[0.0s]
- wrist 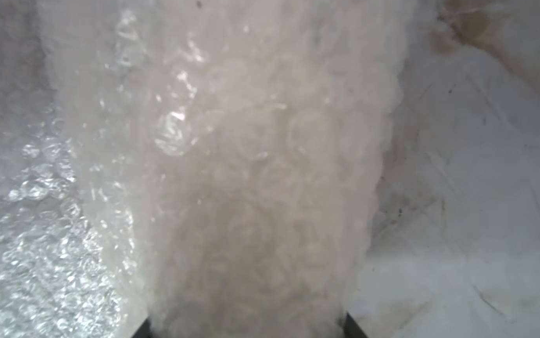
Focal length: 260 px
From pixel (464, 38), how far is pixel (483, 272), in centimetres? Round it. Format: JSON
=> {"value_cm": 10}
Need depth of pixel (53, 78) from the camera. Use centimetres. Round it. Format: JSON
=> {"value_cm": 11}
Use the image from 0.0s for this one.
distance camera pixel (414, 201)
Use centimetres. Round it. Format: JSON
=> {"value_cm": 13}
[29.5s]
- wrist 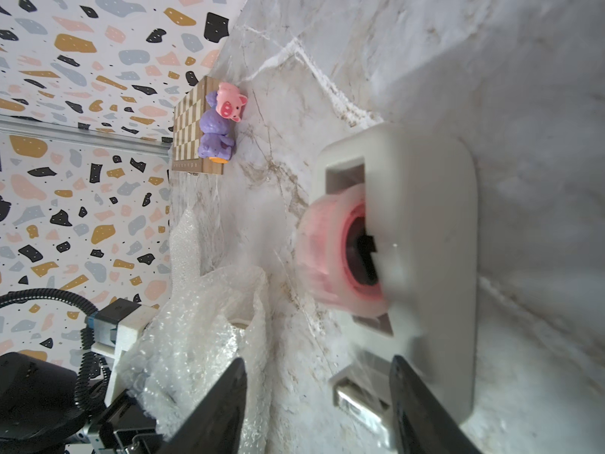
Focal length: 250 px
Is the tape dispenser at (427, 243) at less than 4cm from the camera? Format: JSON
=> {"value": false}
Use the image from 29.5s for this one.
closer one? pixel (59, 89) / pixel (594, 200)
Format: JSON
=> {"value": "pixel (594, 200)"}
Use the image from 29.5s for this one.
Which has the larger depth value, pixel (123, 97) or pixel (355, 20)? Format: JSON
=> {"value": "pixel (123, 97)"}
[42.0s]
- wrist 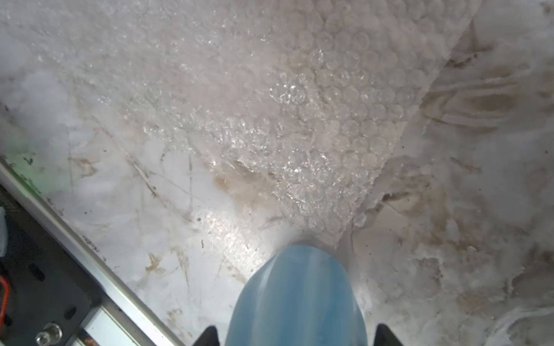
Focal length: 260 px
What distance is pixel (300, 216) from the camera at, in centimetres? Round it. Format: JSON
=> {"value_cm": 16}
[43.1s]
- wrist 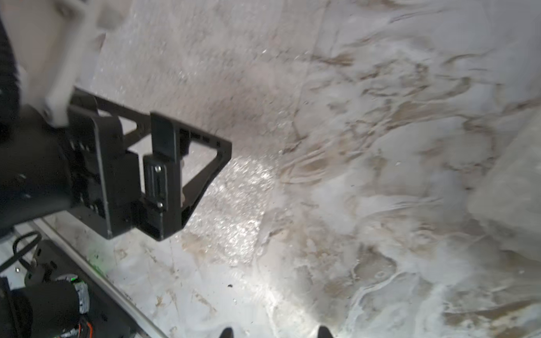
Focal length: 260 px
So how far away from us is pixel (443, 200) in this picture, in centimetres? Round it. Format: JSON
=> {"value_cm": 21}
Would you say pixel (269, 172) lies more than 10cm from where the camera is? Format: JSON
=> {"value": true}
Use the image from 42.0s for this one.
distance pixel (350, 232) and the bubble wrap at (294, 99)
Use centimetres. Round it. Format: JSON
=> {"value_cm": 8}
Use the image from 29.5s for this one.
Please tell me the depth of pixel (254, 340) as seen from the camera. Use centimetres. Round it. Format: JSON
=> {"value_cm": 20}
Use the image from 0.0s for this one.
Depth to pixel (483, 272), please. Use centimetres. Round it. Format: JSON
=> {"value_cm": 14}
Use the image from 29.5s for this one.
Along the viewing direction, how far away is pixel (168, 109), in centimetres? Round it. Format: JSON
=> {"value_cm": 64}
